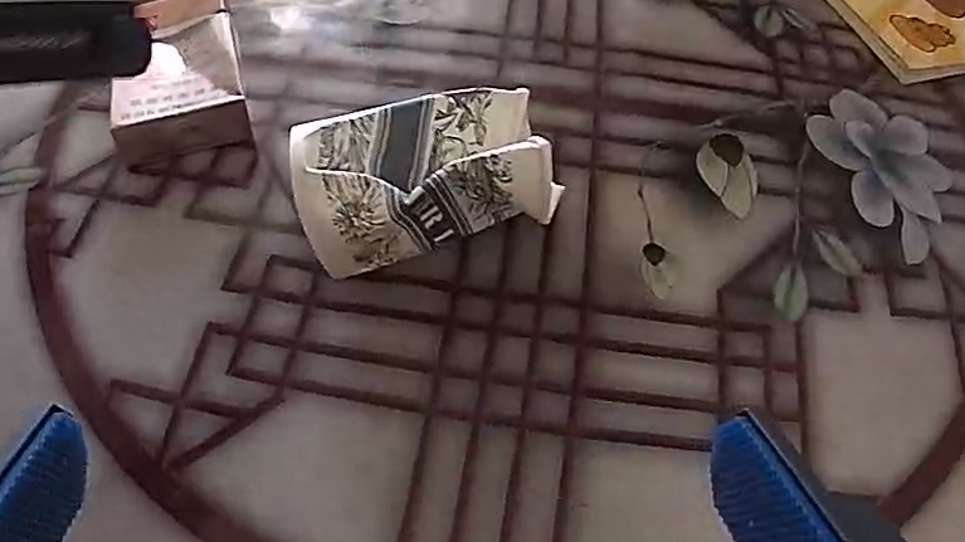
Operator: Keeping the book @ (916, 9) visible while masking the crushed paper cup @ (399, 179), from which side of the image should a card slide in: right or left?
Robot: Left
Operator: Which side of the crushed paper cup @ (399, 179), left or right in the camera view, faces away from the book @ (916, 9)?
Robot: Left
